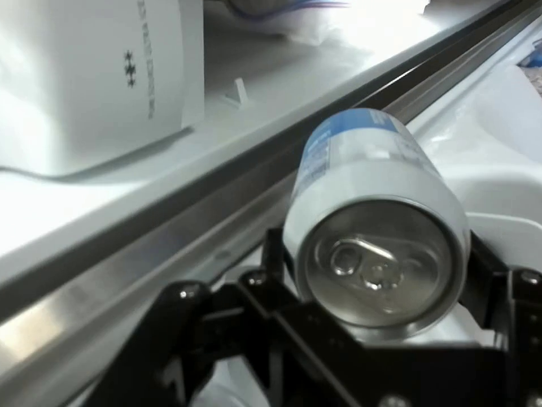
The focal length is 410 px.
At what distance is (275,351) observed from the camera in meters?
0.10

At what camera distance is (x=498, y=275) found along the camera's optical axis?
0.12m

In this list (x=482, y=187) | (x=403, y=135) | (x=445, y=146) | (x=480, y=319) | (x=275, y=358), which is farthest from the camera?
(x=445, y=146)

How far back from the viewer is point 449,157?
1.089 feet

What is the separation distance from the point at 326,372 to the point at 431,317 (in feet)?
0.27

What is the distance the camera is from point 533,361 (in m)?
0.08

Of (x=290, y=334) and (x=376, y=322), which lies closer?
(x=290, y=334)

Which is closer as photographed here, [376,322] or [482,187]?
[376,322]

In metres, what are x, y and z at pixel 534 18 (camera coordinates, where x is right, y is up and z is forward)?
(0.639, 0.447, 0.978)

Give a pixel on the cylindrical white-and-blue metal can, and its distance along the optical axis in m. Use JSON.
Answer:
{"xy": [372, 187], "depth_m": 0.136}

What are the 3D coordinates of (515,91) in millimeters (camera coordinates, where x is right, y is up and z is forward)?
(319, 147, 528)

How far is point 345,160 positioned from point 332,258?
0.04 meters

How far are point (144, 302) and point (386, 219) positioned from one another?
15.8 centimetres

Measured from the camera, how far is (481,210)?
31.1 cm

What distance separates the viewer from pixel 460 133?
0.38 meters

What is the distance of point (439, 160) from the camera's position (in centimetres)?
33.0

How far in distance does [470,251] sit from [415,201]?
2.8cm

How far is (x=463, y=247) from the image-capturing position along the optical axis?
0.443 feet
